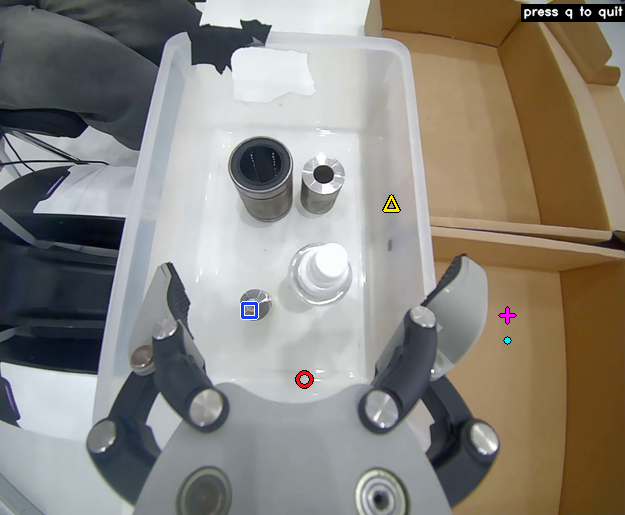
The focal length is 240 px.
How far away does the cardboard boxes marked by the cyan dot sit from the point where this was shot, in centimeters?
About 22.3 centimetres
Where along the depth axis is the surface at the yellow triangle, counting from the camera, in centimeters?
About 19.3 centimetres
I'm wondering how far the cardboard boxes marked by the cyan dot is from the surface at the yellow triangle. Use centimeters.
About 19.1 centimetres
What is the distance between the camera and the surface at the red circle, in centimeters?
About 21.6 centimetres
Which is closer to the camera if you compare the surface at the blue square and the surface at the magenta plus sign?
The surface at the blue square
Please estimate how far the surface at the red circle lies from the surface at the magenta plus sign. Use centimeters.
About 21.7 centimetres
